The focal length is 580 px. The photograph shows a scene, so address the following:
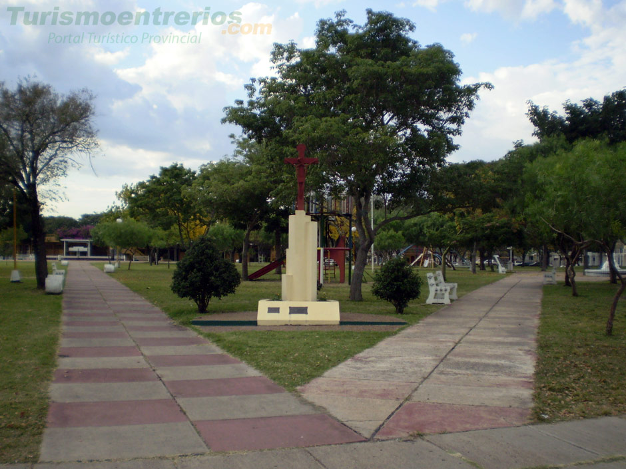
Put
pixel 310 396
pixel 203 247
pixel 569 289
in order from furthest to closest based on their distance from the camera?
pixel 569 289
pixel 203 247
pixel 310 396

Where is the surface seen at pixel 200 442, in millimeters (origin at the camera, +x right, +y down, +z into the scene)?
(-1037, 1909, 5293)

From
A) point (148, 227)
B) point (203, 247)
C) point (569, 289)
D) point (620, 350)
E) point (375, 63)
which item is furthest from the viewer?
point (148, 227)

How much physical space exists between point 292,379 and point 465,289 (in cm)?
2079

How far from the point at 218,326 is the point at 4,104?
12775mm

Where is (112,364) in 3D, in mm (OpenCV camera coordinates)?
(-3050, 1973, 8750)

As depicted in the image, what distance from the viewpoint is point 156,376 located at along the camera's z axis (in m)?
7.98

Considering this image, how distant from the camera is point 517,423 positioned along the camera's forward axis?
5.96 metres

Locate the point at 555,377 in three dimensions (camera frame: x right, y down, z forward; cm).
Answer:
(336, 199, 800)

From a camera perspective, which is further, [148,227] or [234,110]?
[148,227]

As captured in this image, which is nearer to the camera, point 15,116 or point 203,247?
point 203,247

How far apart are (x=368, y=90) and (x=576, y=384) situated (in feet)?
40.1

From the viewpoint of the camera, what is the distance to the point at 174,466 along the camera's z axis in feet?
15.5

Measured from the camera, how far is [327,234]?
37156 mm

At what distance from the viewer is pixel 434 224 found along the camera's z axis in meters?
38.7

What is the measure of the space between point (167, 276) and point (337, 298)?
18385 mm

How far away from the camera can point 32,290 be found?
2206cm

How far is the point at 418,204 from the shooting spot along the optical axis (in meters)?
19.2

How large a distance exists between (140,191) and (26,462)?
39.6 meters

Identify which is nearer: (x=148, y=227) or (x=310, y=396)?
(x=310, y=396)

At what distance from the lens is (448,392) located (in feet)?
23.5

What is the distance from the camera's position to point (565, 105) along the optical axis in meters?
30.0

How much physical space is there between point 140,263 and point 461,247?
41.0 meters
